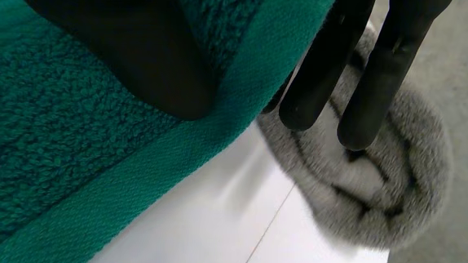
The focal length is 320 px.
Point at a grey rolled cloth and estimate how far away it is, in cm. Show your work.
Location: (383, 182)
Edge pixels: (305, 199), (427, 106)
Size in the image = √((427 − 305)² + (199 − 106)²) = 153 px
Physical size ≈ 10.4 cm
Distance = focal length × physical size / size in the image = 320 × 10.4 / 153 = 21.8 cm
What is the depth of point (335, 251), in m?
0.24
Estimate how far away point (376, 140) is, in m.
0.24
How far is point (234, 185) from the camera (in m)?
0.19
